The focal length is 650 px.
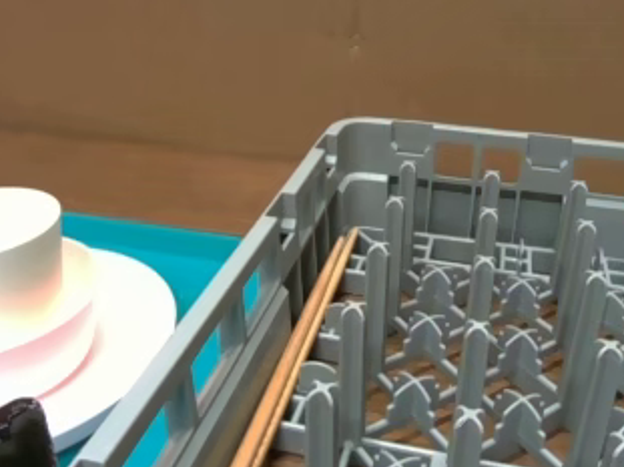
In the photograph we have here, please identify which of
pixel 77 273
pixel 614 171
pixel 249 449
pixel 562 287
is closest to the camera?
pixel 249 449

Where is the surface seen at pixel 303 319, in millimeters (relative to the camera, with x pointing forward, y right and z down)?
(370, -4, 48)

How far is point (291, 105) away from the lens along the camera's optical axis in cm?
62.7

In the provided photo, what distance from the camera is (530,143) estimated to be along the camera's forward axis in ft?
1.396

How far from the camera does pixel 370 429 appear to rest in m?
0.321

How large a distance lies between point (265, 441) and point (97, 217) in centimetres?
27.2

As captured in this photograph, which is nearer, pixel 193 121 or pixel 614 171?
pixel 614 171

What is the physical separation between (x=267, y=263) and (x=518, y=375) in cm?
14.5

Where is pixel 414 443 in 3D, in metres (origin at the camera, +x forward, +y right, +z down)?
(0.319, 0.050, 0.102)

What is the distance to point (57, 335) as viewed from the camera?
0.339 metres

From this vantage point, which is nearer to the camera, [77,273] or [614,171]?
[77,273]

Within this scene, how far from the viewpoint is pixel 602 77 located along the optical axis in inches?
20.94

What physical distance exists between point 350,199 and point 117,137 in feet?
1.115

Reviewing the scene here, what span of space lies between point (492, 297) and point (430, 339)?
8.1cm

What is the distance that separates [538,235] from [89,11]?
0.478 metres

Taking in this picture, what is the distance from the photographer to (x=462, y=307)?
419mm

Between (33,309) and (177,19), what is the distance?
37.5 cm

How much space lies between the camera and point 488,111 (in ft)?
1.883

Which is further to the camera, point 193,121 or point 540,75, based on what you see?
point 193,121

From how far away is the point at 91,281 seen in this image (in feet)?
1.204

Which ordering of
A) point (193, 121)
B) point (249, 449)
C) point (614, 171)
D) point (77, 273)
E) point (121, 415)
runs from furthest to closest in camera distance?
point (193, 121) > point (614, 171) > point (77, 273) > point (249, 449) > point (121, 415)

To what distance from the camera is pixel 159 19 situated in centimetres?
62.4

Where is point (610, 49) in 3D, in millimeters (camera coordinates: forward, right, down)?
(519, 250, -154)
